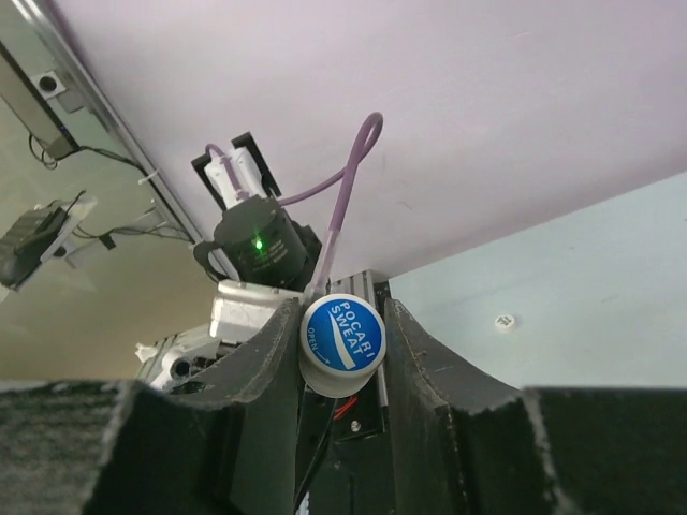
[request] The point at <586, 84> farther than the point at <528, 380> by in centimetres?
[reply] Approx. 18.9 cm
[request] Okay, the point at <598, 414> versus the point at <494, 176>: which one's closer to the camera?
[reply] The point at <598, 414>
[request] Not the pixel distance, the real one: how far is the point at <598, 414> from the point at <649, 202> in centimetres?
[reply] Approx. 87.1 cm
[request] From the camera, how far is the point at <513, 238> in centimetres?
[reply] Approx. 80.9 cm
[request] Compute the depth of the point at <649, 202> in camera coordinates. Give it in centimetres.
[reply] Approx. 73.0 cm
[request] what is distance of the point at <494, 96> to the camera
Give it in centimetres.
[reply] Approx. 74.3 cm
